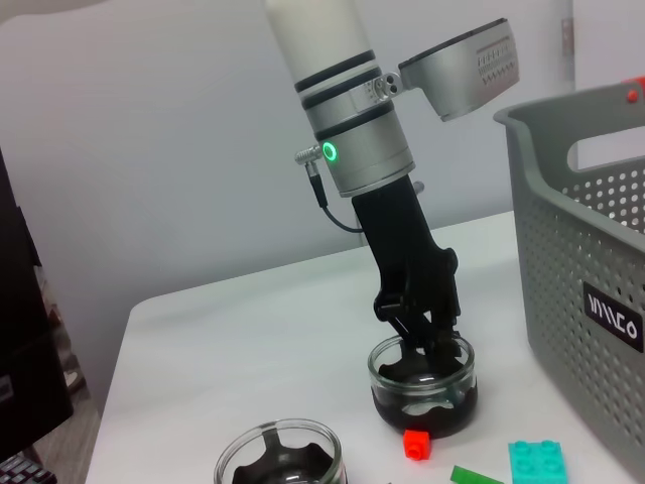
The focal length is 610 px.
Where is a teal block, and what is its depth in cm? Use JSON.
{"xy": [536, 463], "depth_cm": 37.7}
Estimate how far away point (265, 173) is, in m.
0.773
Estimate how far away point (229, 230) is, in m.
0.789
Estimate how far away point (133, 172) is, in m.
0.745
